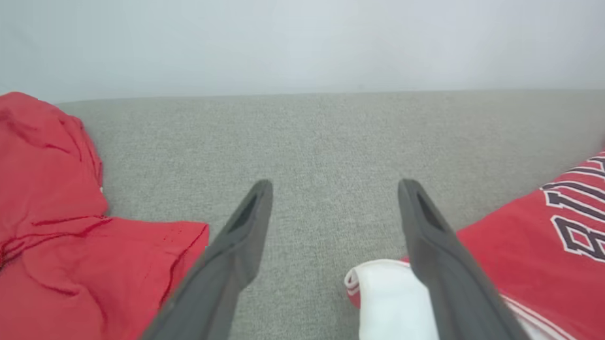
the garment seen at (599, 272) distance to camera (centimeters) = 17.1
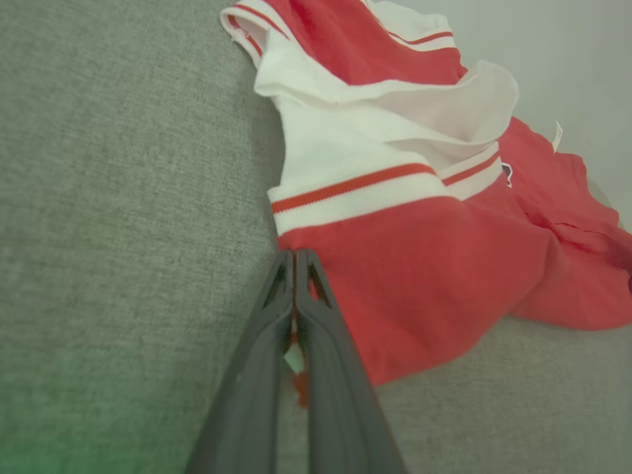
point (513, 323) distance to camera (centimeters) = 17.8
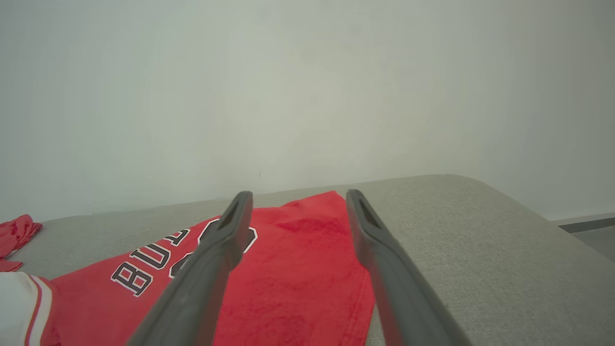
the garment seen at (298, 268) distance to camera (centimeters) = 26.2
